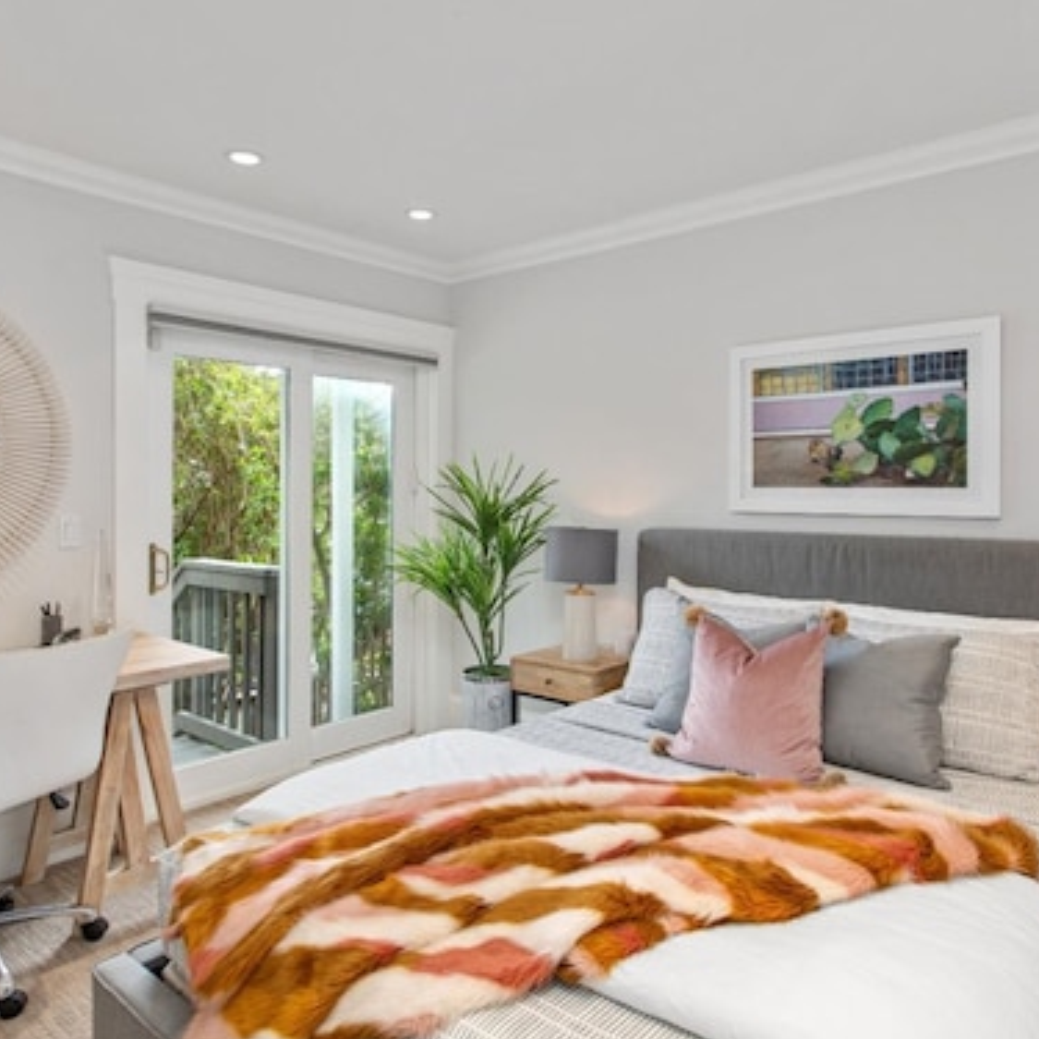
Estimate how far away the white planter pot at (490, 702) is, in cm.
385.5
